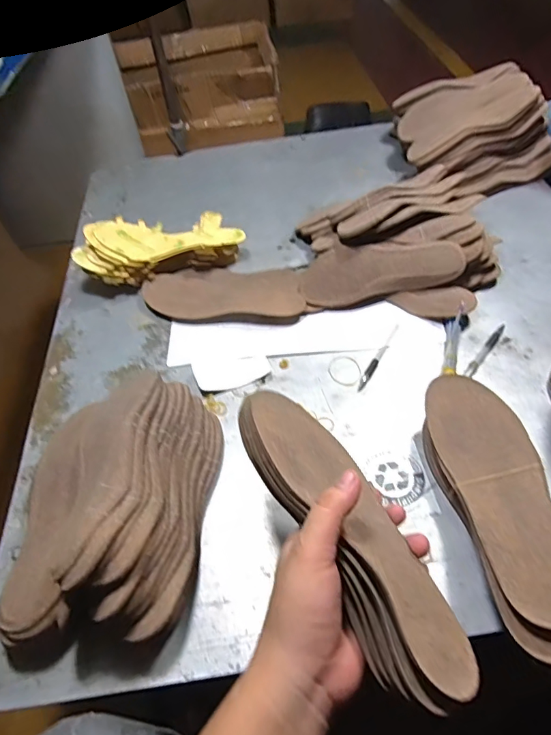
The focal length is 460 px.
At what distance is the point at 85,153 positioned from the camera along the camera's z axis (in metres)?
1.361

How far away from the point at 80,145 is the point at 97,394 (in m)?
1.047

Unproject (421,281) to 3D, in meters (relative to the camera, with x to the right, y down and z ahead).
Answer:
(0.210, -0.124, 0.663)

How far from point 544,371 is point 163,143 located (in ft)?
4.223

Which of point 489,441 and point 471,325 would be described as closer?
point 489,441

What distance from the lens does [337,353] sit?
644mm

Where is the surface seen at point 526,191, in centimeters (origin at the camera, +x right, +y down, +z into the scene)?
(46.2, -32.4, 84.6)

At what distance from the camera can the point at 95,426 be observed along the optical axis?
1.656 ft

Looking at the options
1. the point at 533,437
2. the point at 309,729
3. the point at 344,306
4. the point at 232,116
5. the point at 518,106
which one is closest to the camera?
the point at 309,729

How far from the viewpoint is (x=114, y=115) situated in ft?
4.334

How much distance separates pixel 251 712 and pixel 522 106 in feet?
3.092

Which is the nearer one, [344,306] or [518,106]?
[344,306]

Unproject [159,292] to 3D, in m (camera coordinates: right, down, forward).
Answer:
(-0.187, -0.120, 0.739)

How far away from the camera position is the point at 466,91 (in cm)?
87.9

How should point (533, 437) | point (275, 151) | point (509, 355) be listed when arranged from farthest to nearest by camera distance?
1. point (275, 151)
2. point (509, 355)
3. point (533, 437)

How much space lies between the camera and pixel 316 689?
0.947 feet

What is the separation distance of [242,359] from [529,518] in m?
0.393

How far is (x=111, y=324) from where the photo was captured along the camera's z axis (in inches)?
28.33

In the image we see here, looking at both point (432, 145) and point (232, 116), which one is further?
point (232, 116)

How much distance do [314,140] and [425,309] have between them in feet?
1.874

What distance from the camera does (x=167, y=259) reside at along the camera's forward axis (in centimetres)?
74.0

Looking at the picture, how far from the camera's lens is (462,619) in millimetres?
427

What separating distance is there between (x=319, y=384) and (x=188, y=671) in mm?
349
